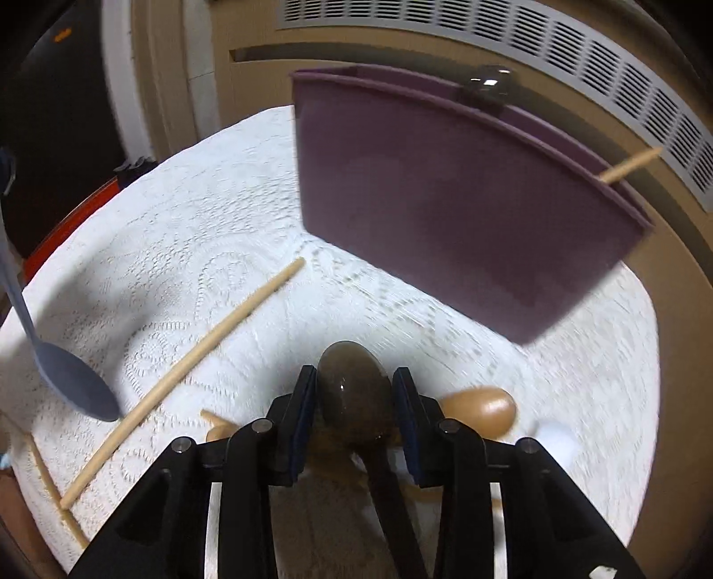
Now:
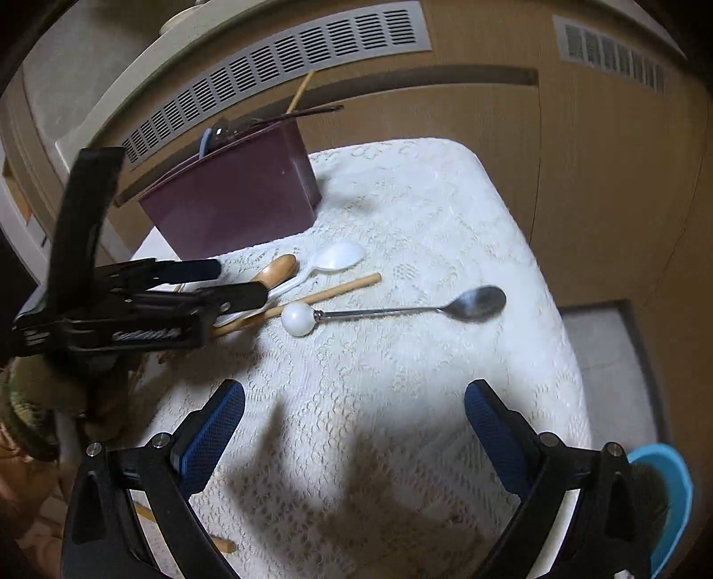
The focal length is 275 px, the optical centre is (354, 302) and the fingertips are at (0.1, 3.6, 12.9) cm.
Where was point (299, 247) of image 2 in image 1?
[517, 384]
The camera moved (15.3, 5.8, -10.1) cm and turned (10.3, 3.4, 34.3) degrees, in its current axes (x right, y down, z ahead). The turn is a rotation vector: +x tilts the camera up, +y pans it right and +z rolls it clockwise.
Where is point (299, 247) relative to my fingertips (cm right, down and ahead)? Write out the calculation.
Match in image 1: (517, 384)
Lens distortion: too large to triangulate
Depth ≈ 23.4 cm
Right of the camera ≈ -4.9 cm
Down from the camera ≈ -4.9 cm
Offset = (right, down, depth) − fingertips = (-4.9, -4.9, 23.4) − (0.1, 3.6, 12.9) = (-5.0, -8.5, 10.5) cm
Is that point where the fingertips would close? no
